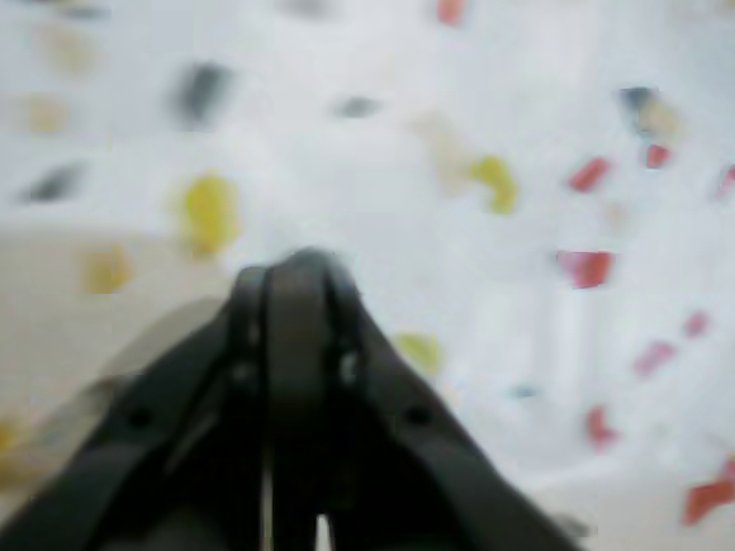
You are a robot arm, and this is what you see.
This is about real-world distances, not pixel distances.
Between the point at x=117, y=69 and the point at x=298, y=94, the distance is 0.032 metres.
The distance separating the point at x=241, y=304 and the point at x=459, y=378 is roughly 0.054 metres.
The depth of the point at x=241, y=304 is 0.103 metres.
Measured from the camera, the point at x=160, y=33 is 0.121 metres away.
